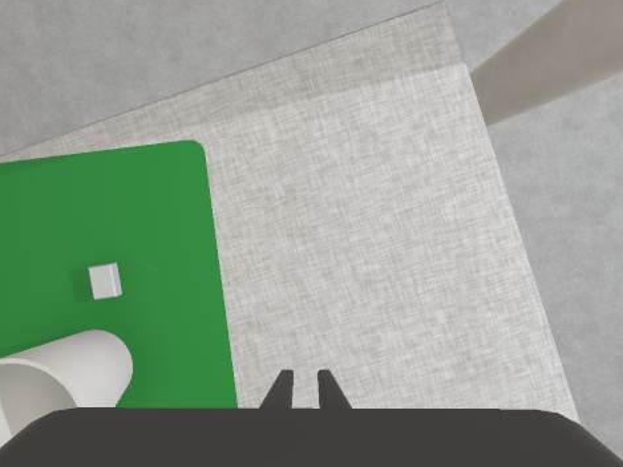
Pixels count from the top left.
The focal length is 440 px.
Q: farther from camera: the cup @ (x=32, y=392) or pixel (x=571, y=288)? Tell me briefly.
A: Probably pixel (x=571, y=288).
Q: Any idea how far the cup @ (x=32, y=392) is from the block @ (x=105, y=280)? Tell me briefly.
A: 3.6 inches or so.
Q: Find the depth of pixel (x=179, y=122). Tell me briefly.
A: I'd estimate 13.1 inches.
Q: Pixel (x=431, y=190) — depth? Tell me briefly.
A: The camera is 13.2 inches from pixel (x=431, y=190).
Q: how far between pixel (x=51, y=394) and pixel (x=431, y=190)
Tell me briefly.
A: Around 12.9 inches.
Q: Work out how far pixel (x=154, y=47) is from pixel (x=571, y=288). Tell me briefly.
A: My estimate is 51.9 inches.
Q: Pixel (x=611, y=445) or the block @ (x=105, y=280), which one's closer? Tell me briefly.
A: The block @ (x=105, y=280) is nearer.
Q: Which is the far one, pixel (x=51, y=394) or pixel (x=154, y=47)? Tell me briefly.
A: Pixel (x=154, y=47) sits farther back.
